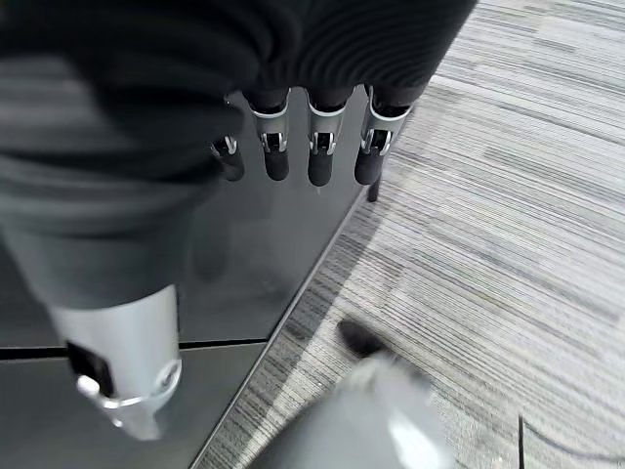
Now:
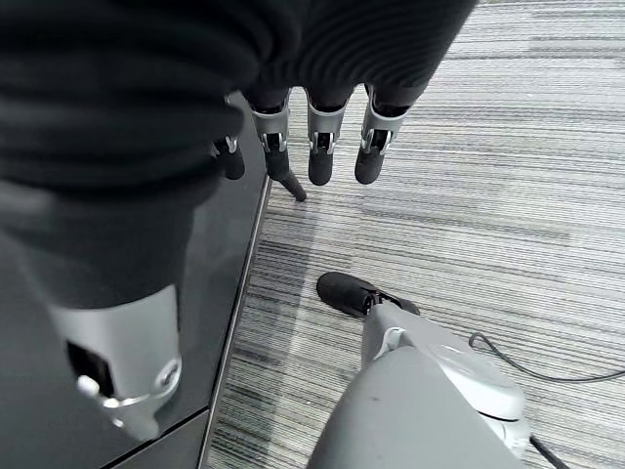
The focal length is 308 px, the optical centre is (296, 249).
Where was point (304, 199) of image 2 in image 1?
[374, 201]
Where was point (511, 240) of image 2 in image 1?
[562, 304]
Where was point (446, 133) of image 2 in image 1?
[530, 187]
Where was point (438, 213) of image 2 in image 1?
[501, 256]
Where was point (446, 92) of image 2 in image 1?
[542, 151]
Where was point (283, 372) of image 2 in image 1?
[303, 350]
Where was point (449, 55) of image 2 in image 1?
[555, 119]
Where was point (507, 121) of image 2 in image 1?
[591, 196]
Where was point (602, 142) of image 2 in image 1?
out of view
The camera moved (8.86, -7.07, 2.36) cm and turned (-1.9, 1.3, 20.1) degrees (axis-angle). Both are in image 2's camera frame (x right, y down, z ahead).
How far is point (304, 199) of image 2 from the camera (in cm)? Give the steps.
Match in image 1: (374, 201)
Lens distortion: small
Corrected for the turn = (374, 201) rotated by (1.9, -1.3, -20.1) degrees = (344, 168)
Parallax in x = 344 − 304 = 40 px
Pixels from centre = 344 − 296 = 48 px
Depth = (focal length × move right − pixels from centre × move ahead) / parallax = (308 × 8.86 − 48 × 2.36) / 40 = (2728.88 − 113.28) / 40 = 2615.6 / 40 = 65.4 cm
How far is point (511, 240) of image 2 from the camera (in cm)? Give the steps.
Match in image 1: (562, 304)
Lens distortion: small
Corrected for the turn = (562, 304) rotated by (1.9, -1.3, -20.1) degrees = (551, 201)
Parallax in x = 551 − 511 = 40 px
Pixels from centre = 551 − 296 = 255 px
Depth = (focal length × move right − pixels from centre × move ahead) / parallax = (308 × 8.86 − 255 × 2.36) / 40 = (2728.88 − 601.8) / 40 = 2127.08 / 40 = 53.2 cm
